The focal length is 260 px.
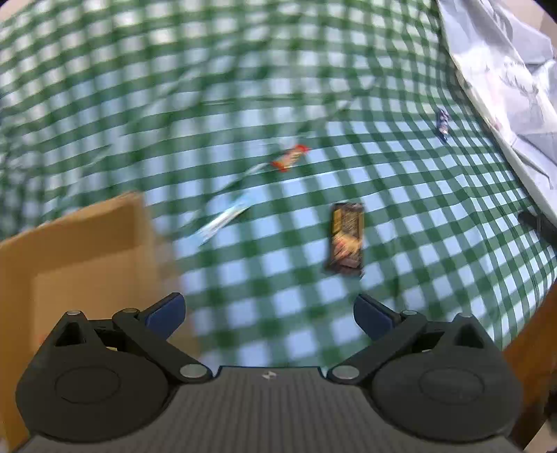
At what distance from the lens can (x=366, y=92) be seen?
0.460 metres

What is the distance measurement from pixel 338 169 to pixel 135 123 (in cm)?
36.2

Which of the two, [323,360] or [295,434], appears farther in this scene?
[323,360]

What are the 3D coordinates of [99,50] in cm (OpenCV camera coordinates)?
(-32.4, -34.4, 31.6)

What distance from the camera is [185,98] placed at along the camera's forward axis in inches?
14.56

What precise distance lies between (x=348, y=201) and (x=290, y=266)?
147 mm

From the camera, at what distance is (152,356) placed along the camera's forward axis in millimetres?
63

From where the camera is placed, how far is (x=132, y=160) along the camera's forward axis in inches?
15.26

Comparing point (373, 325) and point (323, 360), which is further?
point (323, 360)

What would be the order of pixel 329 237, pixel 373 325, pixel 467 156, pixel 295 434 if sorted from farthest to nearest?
pixel 467 156 > pixel 329 237 > pixel 373 325 > pixel 295 434

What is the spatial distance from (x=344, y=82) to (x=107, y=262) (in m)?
0.527

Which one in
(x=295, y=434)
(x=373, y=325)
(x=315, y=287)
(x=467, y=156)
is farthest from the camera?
(x=467, y=156)

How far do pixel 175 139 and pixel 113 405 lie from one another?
0.441 meters

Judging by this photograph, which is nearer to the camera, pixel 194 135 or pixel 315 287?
pixel 315 287

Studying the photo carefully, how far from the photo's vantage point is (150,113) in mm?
366

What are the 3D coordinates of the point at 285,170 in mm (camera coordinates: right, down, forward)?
(24, -105, 427)

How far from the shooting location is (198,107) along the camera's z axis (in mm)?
398

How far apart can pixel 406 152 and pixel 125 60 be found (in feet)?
1.912

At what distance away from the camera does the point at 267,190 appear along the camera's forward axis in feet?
1.347

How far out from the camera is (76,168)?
1.379ft

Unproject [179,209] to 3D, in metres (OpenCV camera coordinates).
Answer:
(-0.146, -0.037, 0.397)

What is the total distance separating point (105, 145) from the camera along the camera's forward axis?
1.372 ft

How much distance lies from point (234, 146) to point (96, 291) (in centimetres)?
32.4
